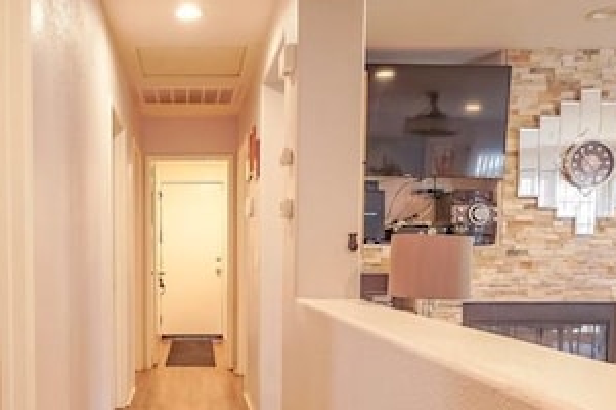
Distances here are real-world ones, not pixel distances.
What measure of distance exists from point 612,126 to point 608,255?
0.88m

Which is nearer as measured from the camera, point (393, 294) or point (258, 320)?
point (393, 294)

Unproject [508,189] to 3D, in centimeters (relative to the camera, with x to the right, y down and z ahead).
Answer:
(133, -7, 451)

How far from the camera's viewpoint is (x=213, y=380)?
5.13 meters

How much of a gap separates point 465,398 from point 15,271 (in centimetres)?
124

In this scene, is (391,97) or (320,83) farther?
(391,97)

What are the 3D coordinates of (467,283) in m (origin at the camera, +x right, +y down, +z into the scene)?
(0.61, 0.33, 2.51)

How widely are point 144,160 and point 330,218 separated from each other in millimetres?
3461

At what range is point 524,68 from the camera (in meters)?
4.61

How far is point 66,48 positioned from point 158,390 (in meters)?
3.22

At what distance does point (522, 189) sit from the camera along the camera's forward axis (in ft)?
14.8

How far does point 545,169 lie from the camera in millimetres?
4552

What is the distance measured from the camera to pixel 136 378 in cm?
491

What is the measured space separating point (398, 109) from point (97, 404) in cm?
276

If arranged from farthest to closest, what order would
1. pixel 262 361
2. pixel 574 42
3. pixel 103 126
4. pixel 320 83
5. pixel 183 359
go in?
pixel 183 359 > pixel 574 42 > pixel 262 361 > pixel 103 126 > pixel 320 83

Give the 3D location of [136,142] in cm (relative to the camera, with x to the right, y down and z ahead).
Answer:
(-145, -52, 491)

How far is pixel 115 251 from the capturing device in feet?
12.7

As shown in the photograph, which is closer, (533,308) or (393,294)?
(393,294)

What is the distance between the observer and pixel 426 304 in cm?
406

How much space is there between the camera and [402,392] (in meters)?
1.23

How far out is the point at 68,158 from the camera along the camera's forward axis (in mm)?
2212

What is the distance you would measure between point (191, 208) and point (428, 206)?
419cm

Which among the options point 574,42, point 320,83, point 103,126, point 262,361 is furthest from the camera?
point 574,42
